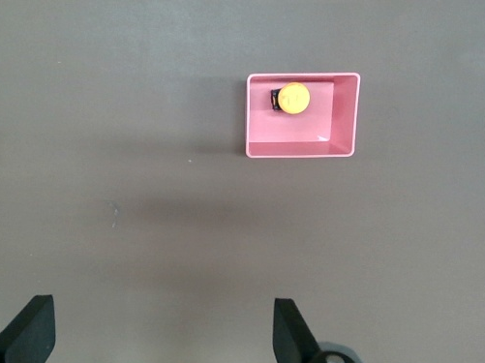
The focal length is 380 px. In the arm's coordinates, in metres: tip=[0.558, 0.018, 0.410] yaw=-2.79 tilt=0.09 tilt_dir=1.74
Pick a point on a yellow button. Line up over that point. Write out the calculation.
Yellow button: at (293, 97)
Where the gripper would land: (186, 155)
Gap right in the image ≈ 0.136 m
Gap up in the image ≈ 0.086 m
Image right, in the arm's axes = (cos(yaw), sin(yaw)) = (cos(-2.79), sin(-2.79)) = (-0.939, -0.344)
Image up, in the arm's axes = (-sin(yaw), cos(yaw)) = (0.344, -0.939)
Move = gap right · image right + gap up · image up = 0.136 · (-0.939, -0.344) + 0.086 · (0.344, -0.939) = (-0.098, -0.128) m
New position = tip + move = (0.558, 0.018) + (-0.098, -0.128) = (0.460, -0.110) m
Distance to move = √((-0.098)² + (-0.128)²) = 0.161 m
Lined up already (within 0.02 m)? 0.161 ≥ 0.02, so no
